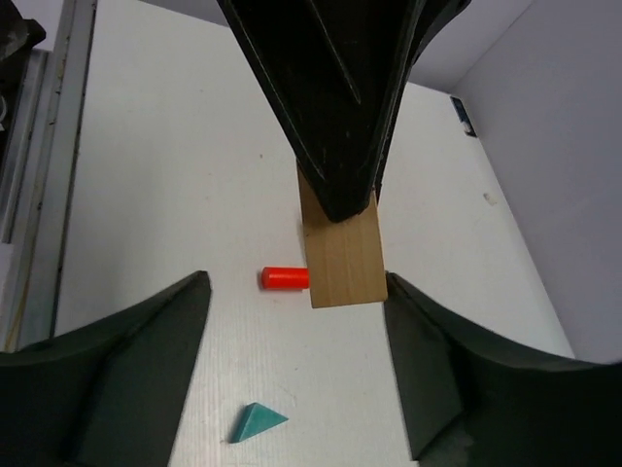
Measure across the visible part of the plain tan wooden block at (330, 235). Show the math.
Real size ~ 2.4 cm
Opposite edges: (303, 238), (379, 230)
Size in the image = sqrt((379 - 303)**2 + (238 - 230)**2) = 76 px
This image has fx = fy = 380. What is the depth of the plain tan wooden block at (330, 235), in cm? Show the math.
Distance from the camera = focal length * real size / size in the image = 380 * 2.4 / 76 = 12.0 cm
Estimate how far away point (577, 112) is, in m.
0.62
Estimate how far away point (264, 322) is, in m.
0.40
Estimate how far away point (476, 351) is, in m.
0.07
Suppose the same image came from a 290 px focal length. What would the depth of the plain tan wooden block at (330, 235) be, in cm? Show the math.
Distance from the camera = focal length * real size / size in the image = 290 * 2.4 / 76 = 9.2 cm
